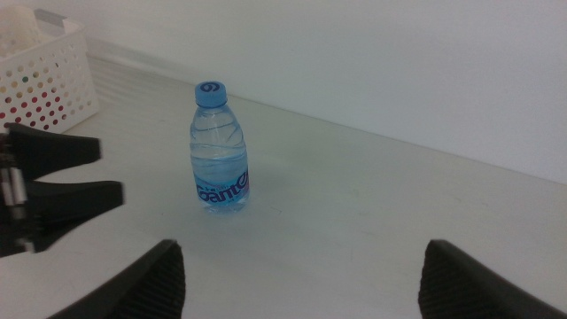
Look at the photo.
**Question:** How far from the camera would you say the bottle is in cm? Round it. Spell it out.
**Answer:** Forty-four centimetres.

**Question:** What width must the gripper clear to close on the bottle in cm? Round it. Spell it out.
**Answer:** Six centimetres.

